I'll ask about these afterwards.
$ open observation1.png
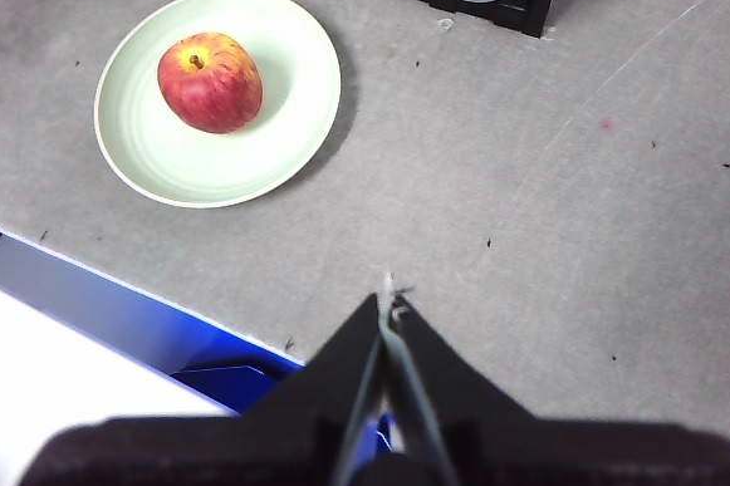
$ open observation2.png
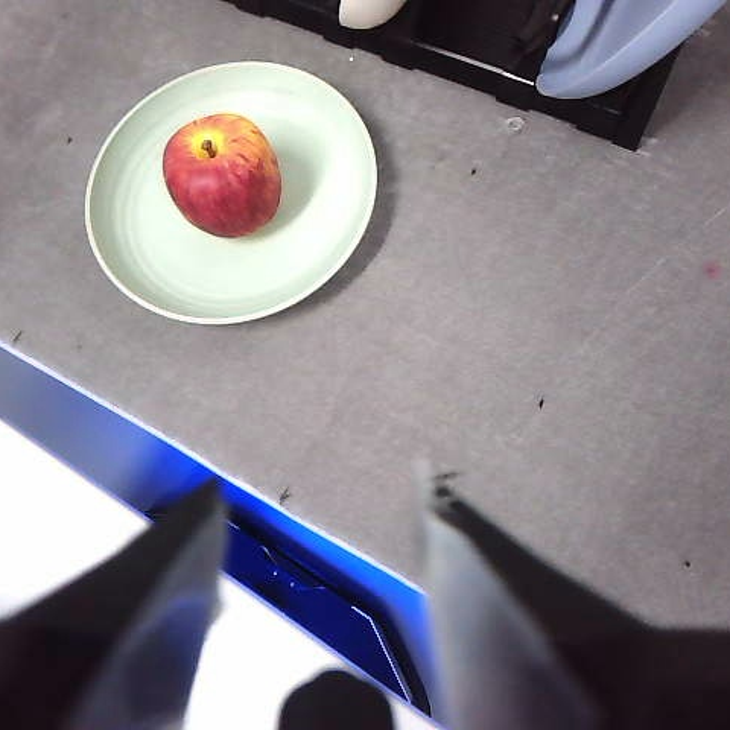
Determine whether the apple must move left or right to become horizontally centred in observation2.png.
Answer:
right
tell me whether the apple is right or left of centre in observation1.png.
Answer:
left
